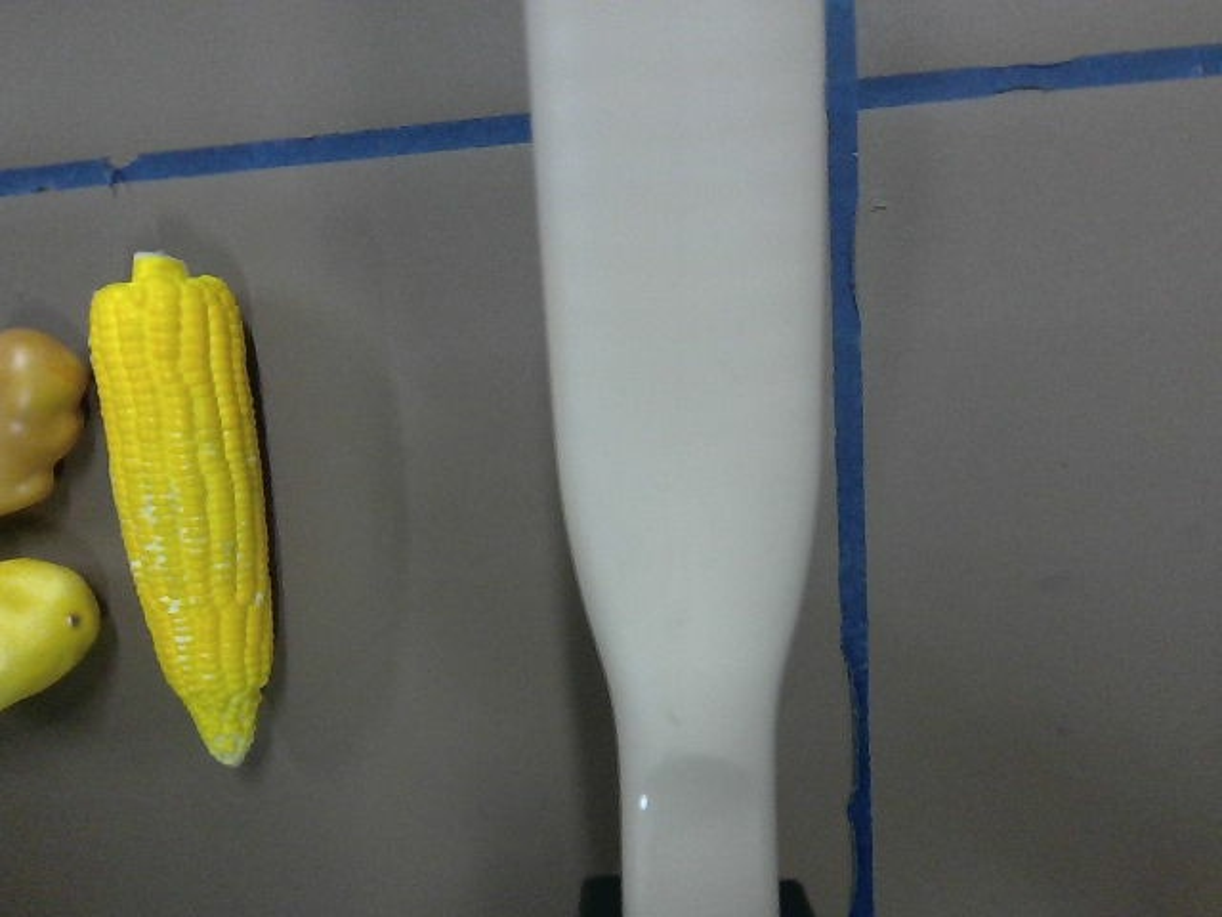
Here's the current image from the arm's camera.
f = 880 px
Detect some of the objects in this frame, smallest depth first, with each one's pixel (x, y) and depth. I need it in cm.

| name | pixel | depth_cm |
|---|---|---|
| yellow corn cob | [167, 344] | 29.4 |
| yellow lemon | [48, 614] | 33.1 |

